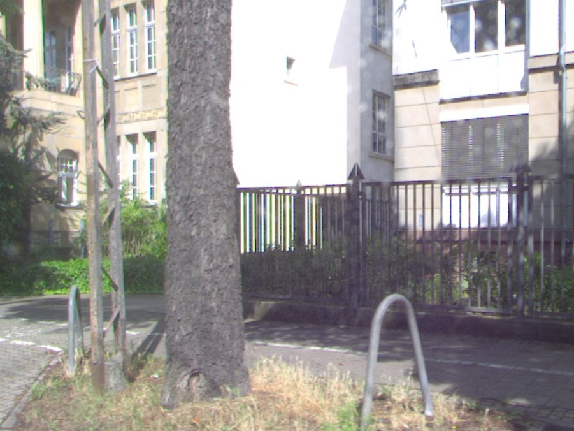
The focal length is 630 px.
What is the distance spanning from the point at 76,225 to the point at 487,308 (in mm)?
16753

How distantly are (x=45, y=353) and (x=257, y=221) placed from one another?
351 cm

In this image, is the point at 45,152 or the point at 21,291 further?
the point at 45,152

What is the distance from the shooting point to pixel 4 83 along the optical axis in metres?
18.9

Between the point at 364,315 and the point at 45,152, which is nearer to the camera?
the point at 364,315

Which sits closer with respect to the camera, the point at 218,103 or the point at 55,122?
the point at 218,103

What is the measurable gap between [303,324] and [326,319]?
0.39 metres

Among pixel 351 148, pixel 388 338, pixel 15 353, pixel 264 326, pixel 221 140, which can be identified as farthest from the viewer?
pixel 351 148

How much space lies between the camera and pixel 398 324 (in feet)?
27.9

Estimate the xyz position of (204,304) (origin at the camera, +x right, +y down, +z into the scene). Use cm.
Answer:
(-61, 66, 499)

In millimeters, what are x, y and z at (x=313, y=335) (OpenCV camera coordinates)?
(377, 1563, 8544)

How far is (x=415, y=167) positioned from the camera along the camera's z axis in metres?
14.9

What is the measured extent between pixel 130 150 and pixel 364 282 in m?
12.8

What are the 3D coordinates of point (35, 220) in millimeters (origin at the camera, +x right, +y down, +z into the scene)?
(-7716, 183, 21154)

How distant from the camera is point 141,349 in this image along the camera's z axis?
8.02m

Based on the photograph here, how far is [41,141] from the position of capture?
21.4 meters

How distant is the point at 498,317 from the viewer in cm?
776

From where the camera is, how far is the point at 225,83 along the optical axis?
5220mm

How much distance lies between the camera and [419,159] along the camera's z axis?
1488 centimetres

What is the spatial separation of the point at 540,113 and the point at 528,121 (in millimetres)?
320

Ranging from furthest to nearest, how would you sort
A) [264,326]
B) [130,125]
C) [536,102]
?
[130,125]
[536,102]
[264,326]

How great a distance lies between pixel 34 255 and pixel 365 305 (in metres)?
12.4

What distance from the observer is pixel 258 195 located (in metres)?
10.3
